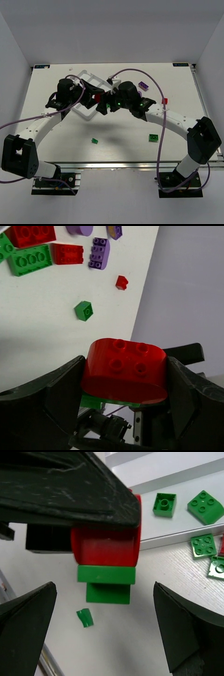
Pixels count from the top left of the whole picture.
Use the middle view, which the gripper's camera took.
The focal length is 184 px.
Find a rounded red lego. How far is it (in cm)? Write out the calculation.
Position in the image: (126, 366)
Edge pixels: (85, 367), (166, 377)
Size in the image = √((166 - 85)² + (377 - 367)²) = 82 px
Real size ≈ 5.8 cm
Depth = focal length × real size / size in the image = 184 × 5.8 / 82 = 13.0 cm
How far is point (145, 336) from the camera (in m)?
0.82
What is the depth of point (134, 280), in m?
0.65
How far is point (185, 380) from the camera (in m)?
0.09
